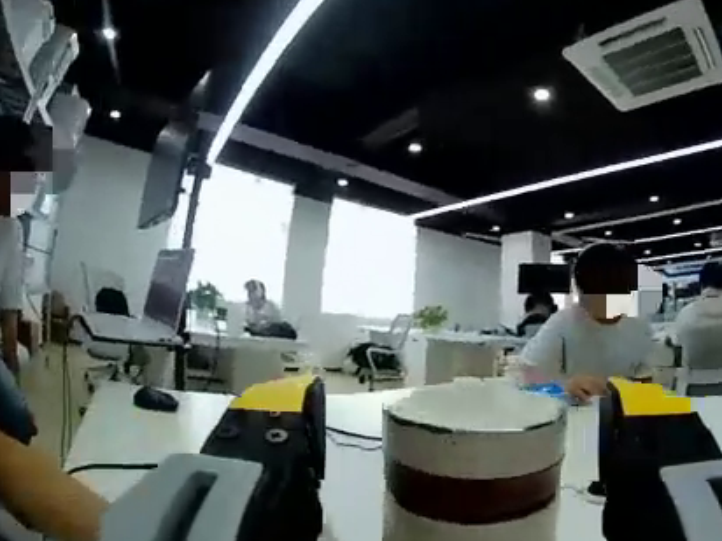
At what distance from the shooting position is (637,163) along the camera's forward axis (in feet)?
9.139

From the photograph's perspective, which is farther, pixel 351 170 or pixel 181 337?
pixel 351 170

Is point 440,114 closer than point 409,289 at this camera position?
Yes

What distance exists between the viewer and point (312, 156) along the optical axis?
4.242 meters

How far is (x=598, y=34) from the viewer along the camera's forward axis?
1.485m

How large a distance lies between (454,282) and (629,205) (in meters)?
2.894

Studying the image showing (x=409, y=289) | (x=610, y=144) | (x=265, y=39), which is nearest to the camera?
(x=265, y=39)

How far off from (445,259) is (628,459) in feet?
18.381

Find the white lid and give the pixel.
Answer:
(474,412)

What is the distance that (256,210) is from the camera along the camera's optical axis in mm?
4687

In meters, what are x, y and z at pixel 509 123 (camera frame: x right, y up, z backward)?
(1.374, 1.399, -3.103)

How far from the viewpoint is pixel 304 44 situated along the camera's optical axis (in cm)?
253.9

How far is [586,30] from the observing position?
1.749 meters

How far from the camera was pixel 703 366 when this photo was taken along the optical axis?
1.310 metres

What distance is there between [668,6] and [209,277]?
4948mm

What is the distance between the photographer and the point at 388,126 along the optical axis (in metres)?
3.576

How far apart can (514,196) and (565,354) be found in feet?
13.752

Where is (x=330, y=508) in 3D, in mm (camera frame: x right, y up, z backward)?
(-57, -292, -386)
